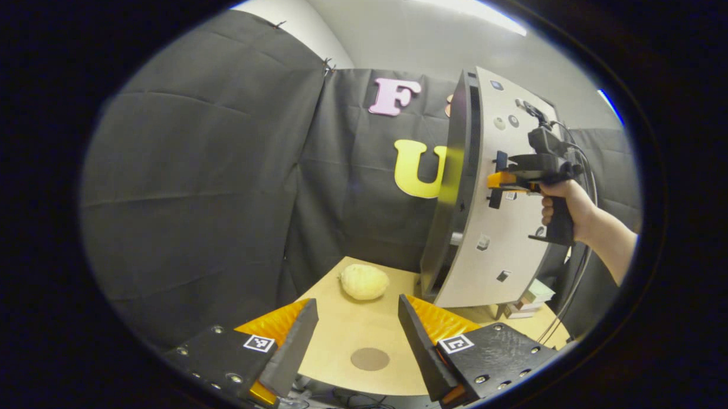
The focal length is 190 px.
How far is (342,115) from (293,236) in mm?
909

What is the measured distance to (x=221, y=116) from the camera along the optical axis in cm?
49.6

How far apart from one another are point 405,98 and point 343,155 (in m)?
0.543

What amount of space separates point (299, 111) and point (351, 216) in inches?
29.55

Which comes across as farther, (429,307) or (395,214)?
(395,214)

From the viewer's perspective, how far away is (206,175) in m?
0.520

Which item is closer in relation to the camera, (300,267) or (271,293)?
(271,293)

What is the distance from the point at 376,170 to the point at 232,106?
79.9 cm

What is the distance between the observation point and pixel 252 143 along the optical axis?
690mm

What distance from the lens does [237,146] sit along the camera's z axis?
2.041 ft

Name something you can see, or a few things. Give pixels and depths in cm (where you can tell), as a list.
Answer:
- counter (347, 334): 44.2 cm
- round coaster (370, 359)
- cabinet (483, 228): 41.7 cm

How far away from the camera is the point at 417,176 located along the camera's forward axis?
3.051ft

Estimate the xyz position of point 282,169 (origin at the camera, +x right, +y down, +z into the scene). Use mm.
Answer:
(-432, -215, 927)

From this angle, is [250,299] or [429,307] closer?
[429,307]

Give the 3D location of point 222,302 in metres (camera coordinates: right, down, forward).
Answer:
(-0.704, 0.554, 0.617)

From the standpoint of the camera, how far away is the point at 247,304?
0.785 m

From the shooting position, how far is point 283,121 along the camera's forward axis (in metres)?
0.813

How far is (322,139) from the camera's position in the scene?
1034 mm
